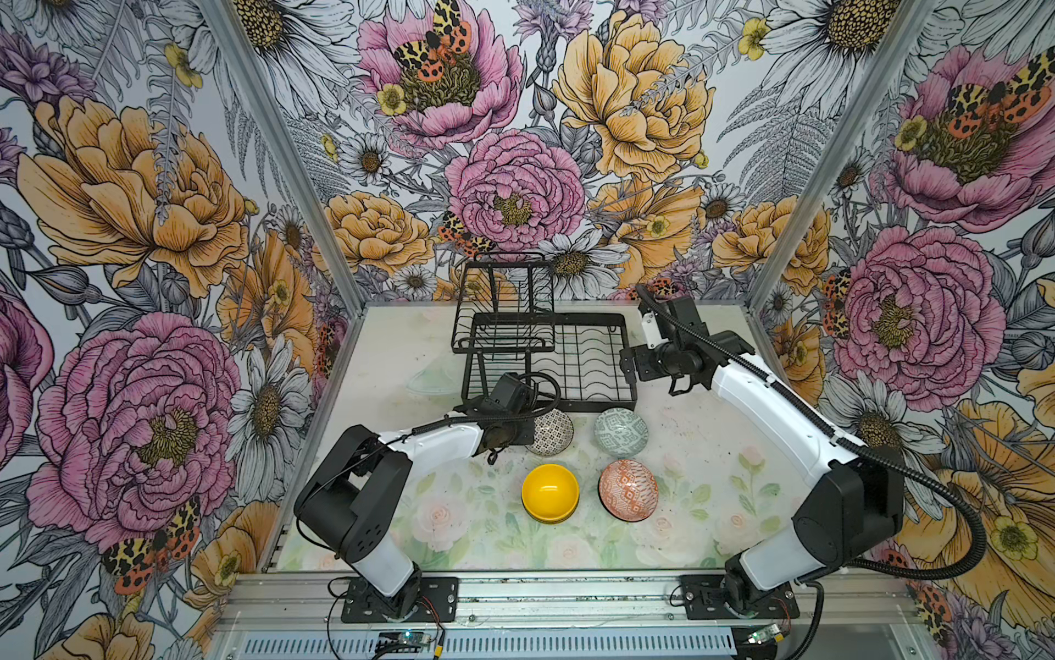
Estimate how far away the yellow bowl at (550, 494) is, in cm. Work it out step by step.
True span ~ 11.5 cm
Edges: (529, 473), (571, 515)
Span in pixels = sqrt((571 - 529)**2 + (515 - 473)**2) = 59 px
Focal length ~ 420 px
Depth = focal length * true span / span in pixels = 420 * 11.5 / 59 = 81.9 cm
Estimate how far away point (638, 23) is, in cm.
76.4
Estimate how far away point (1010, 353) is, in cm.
60.0
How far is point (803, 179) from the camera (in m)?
0.984
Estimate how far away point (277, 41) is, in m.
0.769
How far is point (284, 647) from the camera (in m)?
0.712
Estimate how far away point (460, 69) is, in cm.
81.4
